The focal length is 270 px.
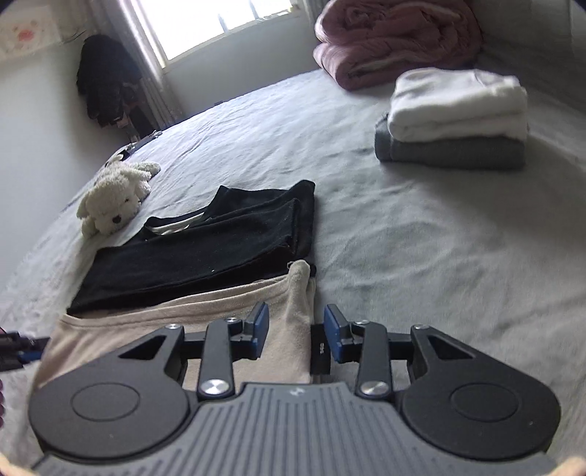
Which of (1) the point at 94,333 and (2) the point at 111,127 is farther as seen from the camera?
(2) the point at 111,127

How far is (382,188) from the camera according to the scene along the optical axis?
0.961 ft

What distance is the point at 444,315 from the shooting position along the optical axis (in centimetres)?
16.5

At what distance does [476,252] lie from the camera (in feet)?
0.623

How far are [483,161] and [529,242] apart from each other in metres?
0.119

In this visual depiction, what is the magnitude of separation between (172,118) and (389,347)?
267.4 cm

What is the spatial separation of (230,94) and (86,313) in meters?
2.385

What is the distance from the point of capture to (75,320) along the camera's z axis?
0.935 feet

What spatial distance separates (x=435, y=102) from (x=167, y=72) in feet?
8.688

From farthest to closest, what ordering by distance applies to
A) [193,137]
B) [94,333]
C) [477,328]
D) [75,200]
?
[75,200] > [193,137] > [94,333] > [477,328]

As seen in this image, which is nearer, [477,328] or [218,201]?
[477,328]

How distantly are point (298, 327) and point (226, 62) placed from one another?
251.8cm

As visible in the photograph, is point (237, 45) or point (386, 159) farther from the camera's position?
point (237, 45)

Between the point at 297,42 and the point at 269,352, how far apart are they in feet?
7.902

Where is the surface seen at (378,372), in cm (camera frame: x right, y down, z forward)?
(2.2, 3.4, 6.3)

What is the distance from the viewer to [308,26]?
171.8 centimetres

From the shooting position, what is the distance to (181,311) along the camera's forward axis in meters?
0.236

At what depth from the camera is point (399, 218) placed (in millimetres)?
246

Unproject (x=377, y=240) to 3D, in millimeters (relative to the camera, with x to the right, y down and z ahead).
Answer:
(74, -2, 237)

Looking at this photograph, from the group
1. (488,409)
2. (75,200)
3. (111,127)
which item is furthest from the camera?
(111,127)

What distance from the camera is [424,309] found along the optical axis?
0.174 m

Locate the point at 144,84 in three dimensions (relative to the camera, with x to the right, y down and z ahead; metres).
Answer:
(-1.389, -1.461, 1.914)

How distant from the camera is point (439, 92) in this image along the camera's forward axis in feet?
0.870
